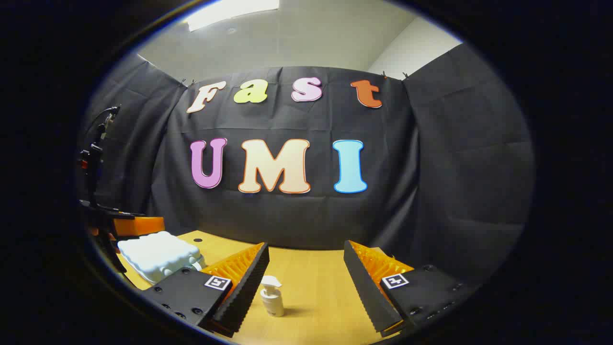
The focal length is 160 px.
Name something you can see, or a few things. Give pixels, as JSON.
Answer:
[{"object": "small pump bottle", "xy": [272, 297]}]

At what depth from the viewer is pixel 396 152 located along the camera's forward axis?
777 millimetres

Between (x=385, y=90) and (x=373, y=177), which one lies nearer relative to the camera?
(x=373, y=177)

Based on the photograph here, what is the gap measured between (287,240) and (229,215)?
0.361m

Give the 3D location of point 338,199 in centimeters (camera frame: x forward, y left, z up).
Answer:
(75.2, -15.7, -12.8)

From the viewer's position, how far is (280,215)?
0.760 metres

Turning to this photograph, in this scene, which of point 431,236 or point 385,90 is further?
point 385,90

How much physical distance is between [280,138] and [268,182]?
0.284 metres

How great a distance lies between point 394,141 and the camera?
0.791 metres

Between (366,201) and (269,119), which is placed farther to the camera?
(269,119)

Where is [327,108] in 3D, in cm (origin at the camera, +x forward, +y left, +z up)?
(85.2, -12.1, 48.2)

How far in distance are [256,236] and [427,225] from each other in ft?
3.225

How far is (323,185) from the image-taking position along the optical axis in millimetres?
765

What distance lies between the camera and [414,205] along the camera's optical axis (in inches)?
29.16

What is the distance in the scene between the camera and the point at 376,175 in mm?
760

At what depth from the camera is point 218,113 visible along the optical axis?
827 millimetres

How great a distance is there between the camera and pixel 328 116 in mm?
841

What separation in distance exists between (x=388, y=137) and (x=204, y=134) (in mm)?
1152
